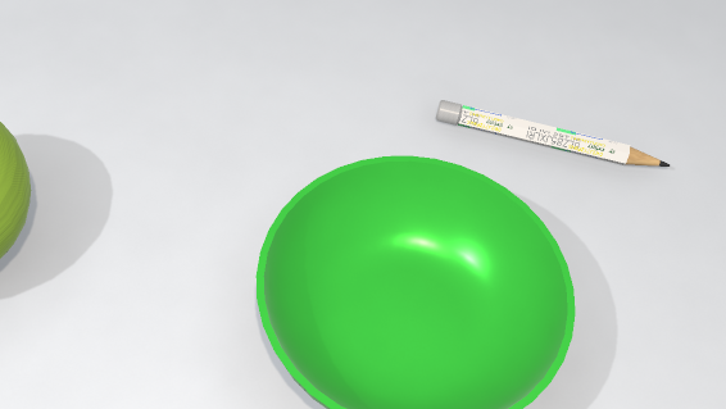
1. Need the farther of the bowl located at (414, 298) and the spot at pixel (680, 96) from the camera.
the spot at pixel (680, 96)
2. Compute the depth of the spot at pixel (667, 22) in camera coordinates.
51.4 centimeters
3. how far the bowl located at (414, 298) from the spot at pixel (680, 96)
19.6 centimeters
